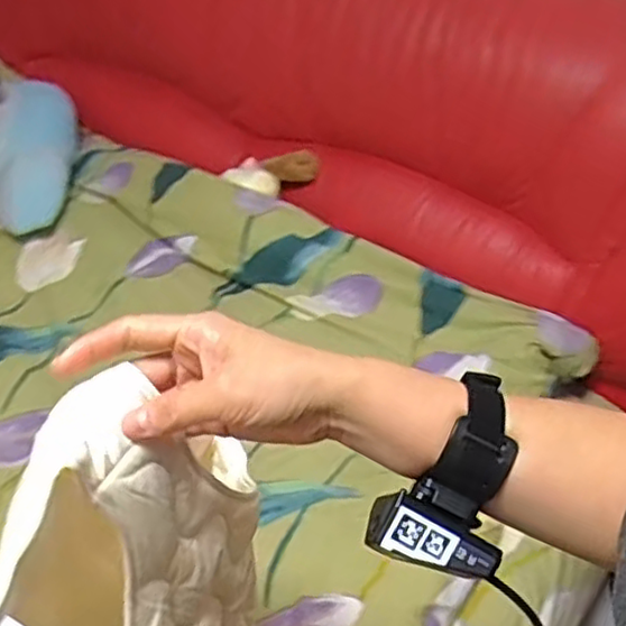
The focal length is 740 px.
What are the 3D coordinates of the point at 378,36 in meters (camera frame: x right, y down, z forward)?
(0.115, -0.479, 1.289)

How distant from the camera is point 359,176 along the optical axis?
1.404 meters

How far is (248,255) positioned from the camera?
1.337m

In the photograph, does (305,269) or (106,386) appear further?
(305,269)

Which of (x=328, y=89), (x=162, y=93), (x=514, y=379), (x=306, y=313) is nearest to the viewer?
(x=514, y=379)

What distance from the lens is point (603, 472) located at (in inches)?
14.61

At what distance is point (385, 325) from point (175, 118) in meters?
0.717

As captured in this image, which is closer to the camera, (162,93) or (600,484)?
(600,484)

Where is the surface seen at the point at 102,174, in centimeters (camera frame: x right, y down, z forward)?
(-42.0, -27.8, 152.3)

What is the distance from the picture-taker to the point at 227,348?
0.380 m

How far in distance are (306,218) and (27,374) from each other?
0.552m

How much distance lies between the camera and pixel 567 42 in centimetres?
106.9

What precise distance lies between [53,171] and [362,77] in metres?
0.639

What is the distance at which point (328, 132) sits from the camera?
4.992 feet

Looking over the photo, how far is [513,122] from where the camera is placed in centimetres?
121.5

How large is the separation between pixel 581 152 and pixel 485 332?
32.9 centimetres

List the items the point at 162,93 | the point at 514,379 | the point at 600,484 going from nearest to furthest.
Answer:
the point at 600,484, the point at 514,379, the point at 162,93

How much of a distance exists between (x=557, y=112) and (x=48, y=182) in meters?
0.970

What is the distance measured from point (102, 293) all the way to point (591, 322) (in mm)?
878

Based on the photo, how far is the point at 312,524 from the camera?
1.033 m

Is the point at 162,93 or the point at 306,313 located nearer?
the point at 306,313

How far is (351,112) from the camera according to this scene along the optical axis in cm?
145.3

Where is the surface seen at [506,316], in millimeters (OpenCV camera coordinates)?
(320, 7, 1206)
